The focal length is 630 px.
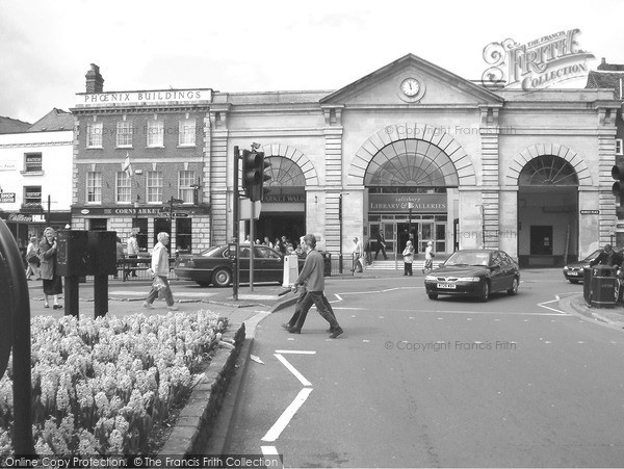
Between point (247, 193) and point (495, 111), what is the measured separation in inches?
1007

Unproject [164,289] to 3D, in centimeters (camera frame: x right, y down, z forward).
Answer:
(-315, 118, 1339)

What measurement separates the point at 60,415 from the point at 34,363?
142cm

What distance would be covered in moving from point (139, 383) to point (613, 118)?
37714 millimetres

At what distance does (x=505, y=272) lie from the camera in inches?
720

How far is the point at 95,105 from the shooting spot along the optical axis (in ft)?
125

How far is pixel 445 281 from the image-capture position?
16.3 metres

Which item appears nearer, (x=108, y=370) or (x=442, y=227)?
(x=108, y=370)

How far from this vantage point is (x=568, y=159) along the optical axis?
3669 cm

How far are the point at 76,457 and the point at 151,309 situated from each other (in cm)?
1002

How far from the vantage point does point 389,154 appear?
37.3m

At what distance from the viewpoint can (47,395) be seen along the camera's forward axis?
4.43m

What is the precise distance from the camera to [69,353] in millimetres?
6043

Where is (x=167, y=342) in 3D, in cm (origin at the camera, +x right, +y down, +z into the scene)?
(-151, 113, 654)

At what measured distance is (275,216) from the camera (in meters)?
39.5

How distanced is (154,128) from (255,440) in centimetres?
3494

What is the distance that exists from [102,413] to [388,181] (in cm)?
3418

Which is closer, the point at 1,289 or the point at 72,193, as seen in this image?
the point at 1,289

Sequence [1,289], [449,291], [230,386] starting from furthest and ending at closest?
1. [449,291]
2. [230,386]
3. [1,289]

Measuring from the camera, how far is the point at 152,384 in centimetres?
498

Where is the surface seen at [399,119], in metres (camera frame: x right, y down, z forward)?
(5.20, -6.83, 36.97)

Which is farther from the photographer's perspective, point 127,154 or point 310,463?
point 127,154

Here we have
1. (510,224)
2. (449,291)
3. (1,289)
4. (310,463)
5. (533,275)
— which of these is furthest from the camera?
(510,224)
